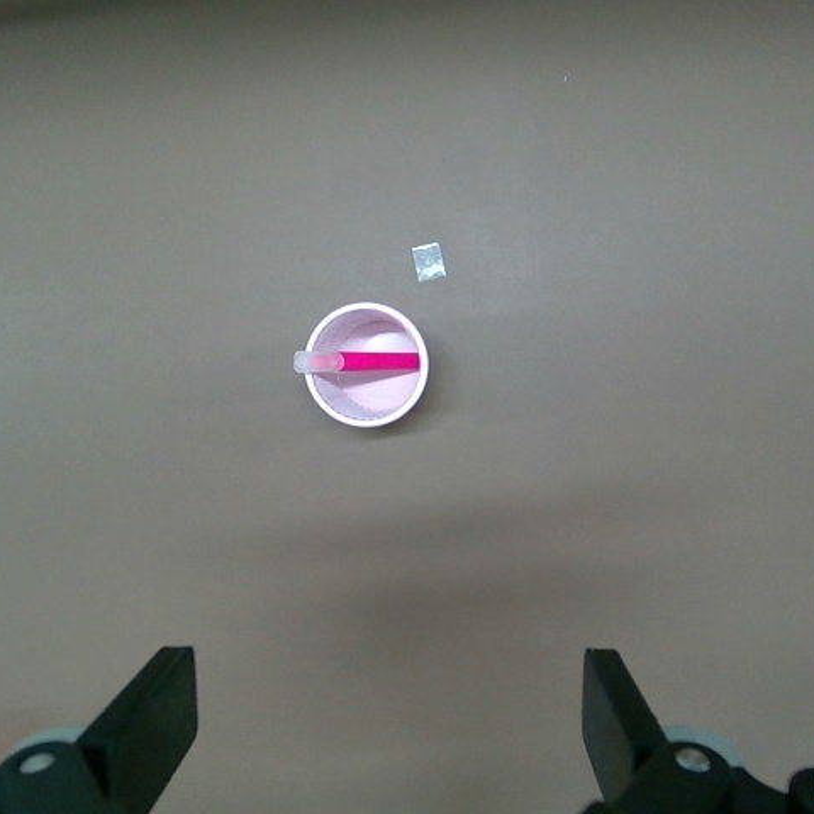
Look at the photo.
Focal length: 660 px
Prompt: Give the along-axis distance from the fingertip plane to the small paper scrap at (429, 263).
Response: About 411 millimeters along the axis.

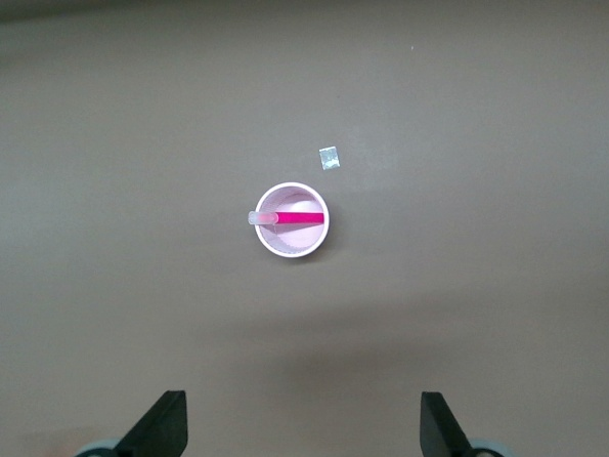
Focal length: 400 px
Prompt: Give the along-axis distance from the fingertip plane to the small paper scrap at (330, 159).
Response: About 411 millimeters along the axis.

